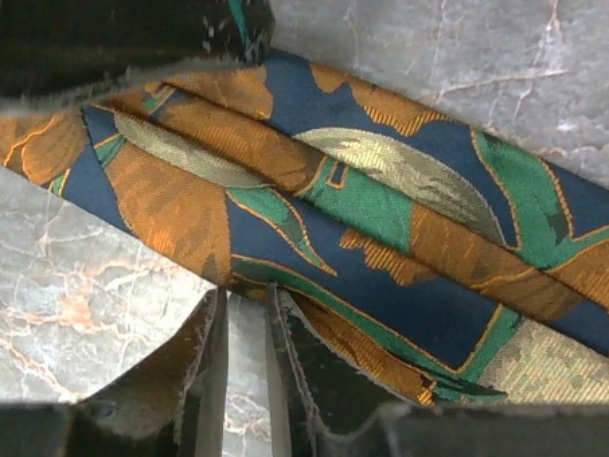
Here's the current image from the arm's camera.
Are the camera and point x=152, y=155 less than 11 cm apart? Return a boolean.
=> False
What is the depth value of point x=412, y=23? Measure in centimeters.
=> 14.2 cm.
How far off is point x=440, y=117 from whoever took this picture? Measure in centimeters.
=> 14.0 cm.
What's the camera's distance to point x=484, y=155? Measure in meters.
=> 0.137 m.
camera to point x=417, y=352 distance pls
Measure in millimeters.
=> 138 mm.
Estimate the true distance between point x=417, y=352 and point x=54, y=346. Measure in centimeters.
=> 10.6 cm.
